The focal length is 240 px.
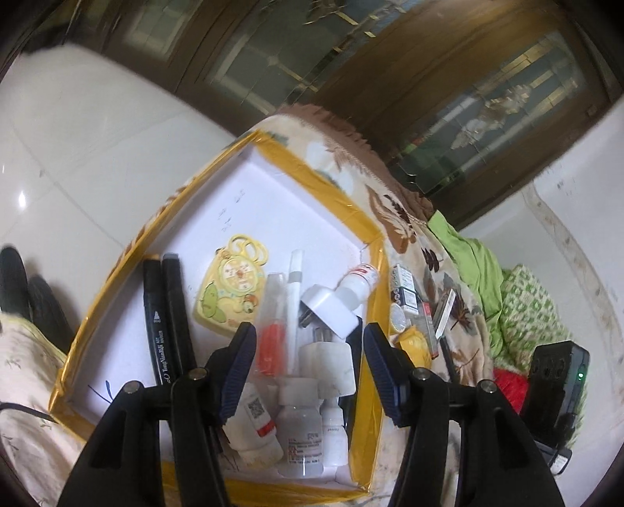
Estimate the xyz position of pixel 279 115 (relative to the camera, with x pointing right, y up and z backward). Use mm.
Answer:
(-65, 314, -439)

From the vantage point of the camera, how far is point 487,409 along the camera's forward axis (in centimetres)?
4.8

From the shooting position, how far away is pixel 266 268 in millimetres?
218

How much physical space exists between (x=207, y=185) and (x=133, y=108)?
103.4cm

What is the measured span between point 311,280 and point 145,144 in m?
0.874

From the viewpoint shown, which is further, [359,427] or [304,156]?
[304,156]

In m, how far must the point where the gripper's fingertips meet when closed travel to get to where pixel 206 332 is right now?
0.078

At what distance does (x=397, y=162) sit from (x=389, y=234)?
75.4 centimetres

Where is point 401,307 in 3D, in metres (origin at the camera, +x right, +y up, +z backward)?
(0.121, -0.059, -0.298)

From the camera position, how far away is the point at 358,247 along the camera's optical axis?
0.335 m

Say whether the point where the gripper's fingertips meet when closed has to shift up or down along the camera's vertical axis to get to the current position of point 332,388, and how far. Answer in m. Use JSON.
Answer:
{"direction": "down", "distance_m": 0.067}

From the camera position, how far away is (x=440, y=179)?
0.980 m

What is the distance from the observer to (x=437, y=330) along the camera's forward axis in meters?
0.343

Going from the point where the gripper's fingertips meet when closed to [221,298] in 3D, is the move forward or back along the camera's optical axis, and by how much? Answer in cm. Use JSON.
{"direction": "forward", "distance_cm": 2.7}

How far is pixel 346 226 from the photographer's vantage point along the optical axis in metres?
0.319

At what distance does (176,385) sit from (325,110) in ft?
2.143

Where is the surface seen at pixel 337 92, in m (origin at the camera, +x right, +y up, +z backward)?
(0.116, 0.705, -0.806)

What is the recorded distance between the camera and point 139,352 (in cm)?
11.5

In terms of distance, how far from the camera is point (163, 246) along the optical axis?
156mm

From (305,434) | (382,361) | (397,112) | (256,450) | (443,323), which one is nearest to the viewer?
(382,361)

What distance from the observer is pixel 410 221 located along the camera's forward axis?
1.881 ft

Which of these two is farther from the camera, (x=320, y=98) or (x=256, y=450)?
(x=320, y=98)

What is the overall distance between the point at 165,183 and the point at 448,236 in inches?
34.96

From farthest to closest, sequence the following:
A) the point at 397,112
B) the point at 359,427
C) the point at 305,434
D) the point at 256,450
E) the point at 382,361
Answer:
the point at 397,112
the point at 359,427
the point at 305,434
the point at 256,450
the point at 382,361

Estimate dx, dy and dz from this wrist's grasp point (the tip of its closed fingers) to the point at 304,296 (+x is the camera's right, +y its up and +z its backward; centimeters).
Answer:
(-0.4, 0.5, -7.8)

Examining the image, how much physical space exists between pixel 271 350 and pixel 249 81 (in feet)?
3.724

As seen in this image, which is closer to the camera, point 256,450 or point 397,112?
point 256,450
